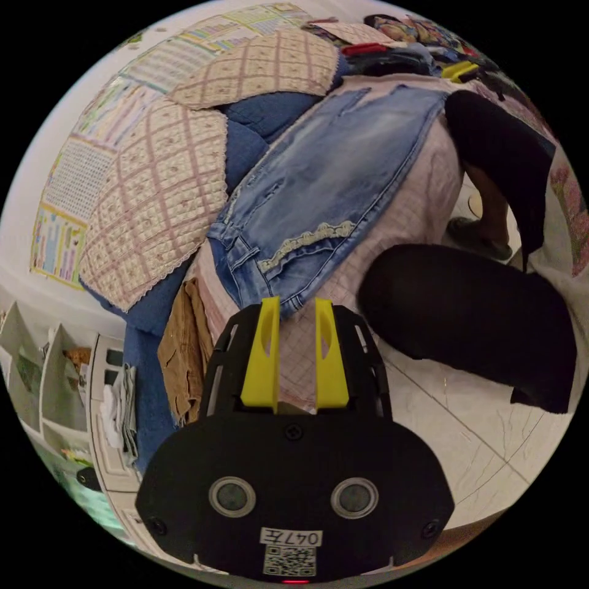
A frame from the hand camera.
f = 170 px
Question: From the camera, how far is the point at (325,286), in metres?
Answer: 0.361 metres

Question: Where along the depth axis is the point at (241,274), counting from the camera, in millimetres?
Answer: 473 millimetres

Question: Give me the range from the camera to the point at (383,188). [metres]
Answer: 0.326 metres

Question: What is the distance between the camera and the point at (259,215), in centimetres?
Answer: 51.7 centimetres

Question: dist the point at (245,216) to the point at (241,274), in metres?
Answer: 0.292 metres

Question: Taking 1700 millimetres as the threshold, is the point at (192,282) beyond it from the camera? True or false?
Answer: false

